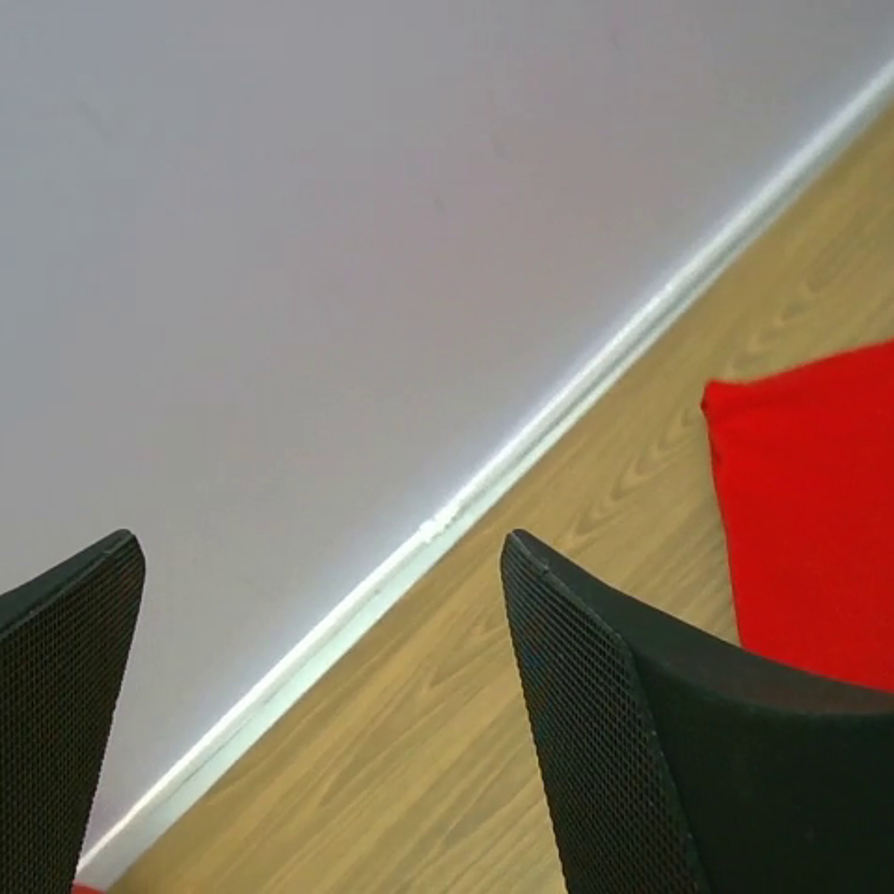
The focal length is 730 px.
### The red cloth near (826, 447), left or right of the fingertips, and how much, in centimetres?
23.9 cm right.

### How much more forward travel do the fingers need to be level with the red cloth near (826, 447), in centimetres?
Approx. 14.7 cm.

